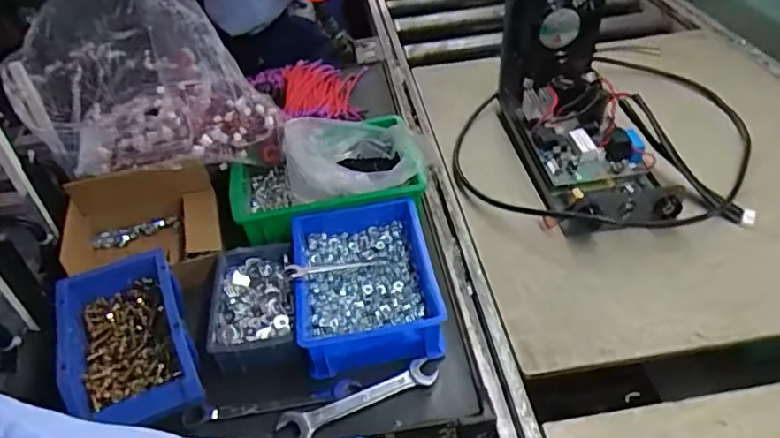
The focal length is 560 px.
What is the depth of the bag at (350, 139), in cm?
72.7
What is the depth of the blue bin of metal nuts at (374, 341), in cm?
64.0
